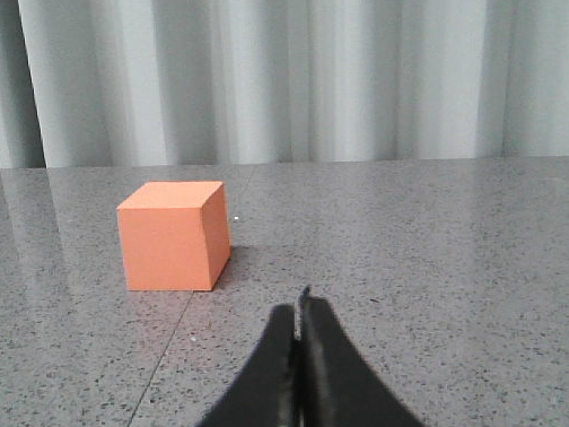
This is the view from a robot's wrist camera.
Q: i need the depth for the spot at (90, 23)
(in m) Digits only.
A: 0.697
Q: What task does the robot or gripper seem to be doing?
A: It seems to be approaching the block on the surface, perhaps to pick it up or push it.
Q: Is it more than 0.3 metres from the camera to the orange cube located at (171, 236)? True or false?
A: true
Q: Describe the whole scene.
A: An orange block sits on a speckled grey surface, left of the middle. A pale, ribbed or curtain-like backdrop runs along the back. A blurry dark shape, probably part of the gripper, pokes in from the bottom edge.
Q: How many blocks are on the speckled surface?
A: One block
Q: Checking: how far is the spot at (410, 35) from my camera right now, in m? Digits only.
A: 0.662
